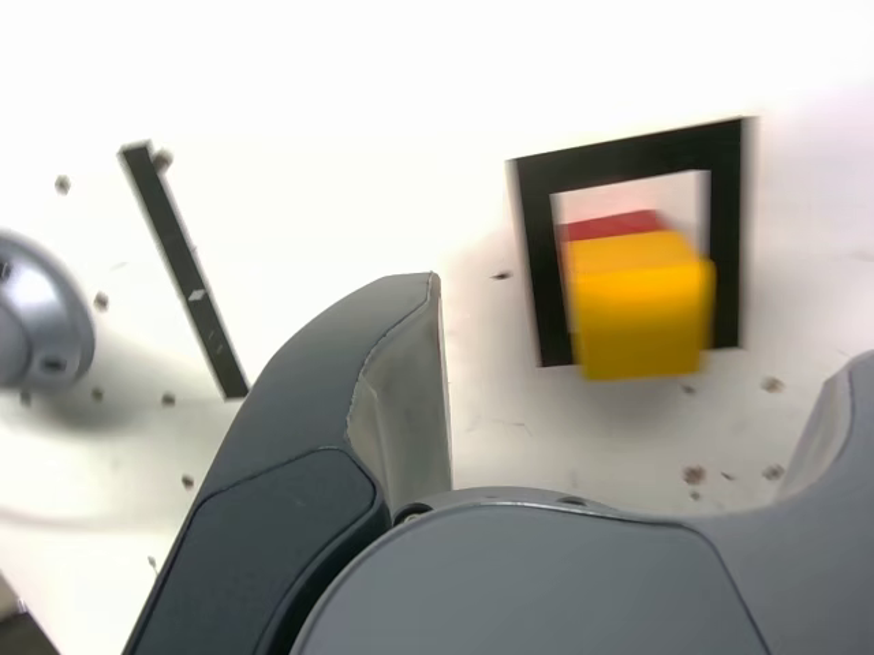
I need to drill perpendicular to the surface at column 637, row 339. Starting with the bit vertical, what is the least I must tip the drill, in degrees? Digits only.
3
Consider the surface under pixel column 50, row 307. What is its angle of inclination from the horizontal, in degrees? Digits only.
38
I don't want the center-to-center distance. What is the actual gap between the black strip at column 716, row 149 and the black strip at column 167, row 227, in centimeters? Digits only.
17.1
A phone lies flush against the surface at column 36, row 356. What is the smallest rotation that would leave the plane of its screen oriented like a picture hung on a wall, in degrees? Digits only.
54
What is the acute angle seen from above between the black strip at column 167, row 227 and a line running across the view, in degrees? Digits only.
77
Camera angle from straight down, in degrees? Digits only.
27
